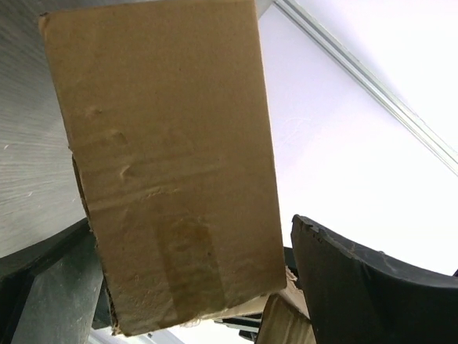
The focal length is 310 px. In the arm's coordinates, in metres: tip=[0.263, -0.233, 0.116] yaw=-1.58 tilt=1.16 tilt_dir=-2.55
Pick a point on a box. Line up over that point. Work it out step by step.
Box: pixel (159, 85)
Spot straight below the gripper: (15, 81)
Gap right in the image ≈ 0.037 m
Gap up in the image ≈ 0.053 m
Image right, in the arm's axes = (cos(yaw), sin(yaw)) = (cos(-1.58), sin(-1.58)) = (-0.009, -1.000)
Image up, in the arm's axes = (-sin(yaw), cos(yaw)) = (1.000, -0.009)
Move = gap right * image right + gap up * image up = 0.037 * (-0.009, -1.000) + 0.053 * (1.000, -0.009) = (0.053, -0.037) m
Goal = tip + move = (0.263, -0.233) + (0.053, -0.037) = (0.316, -0.270) m
Distance to move = sqrt(0.053^2 + (-0.037)^2) = 0.065 m
Lined up before moving (within 0.02 m)? 0.065 >= 0.02, so no
